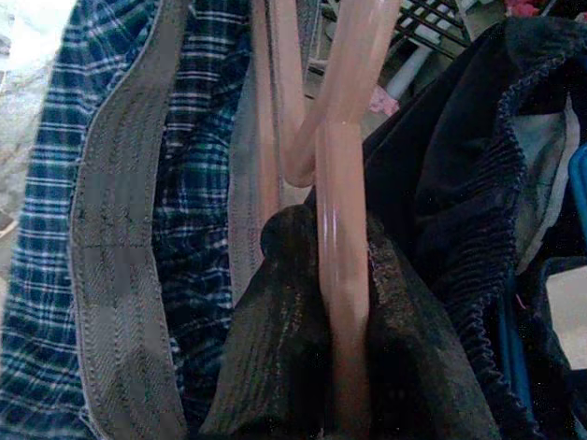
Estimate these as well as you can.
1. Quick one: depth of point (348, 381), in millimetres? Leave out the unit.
62
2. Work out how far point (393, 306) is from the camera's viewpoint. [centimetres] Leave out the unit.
6.2
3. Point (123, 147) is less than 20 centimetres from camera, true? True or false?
true
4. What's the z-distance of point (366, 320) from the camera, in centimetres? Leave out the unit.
6.3
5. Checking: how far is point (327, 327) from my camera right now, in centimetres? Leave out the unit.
6.2
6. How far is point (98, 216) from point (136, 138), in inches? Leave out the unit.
1.2
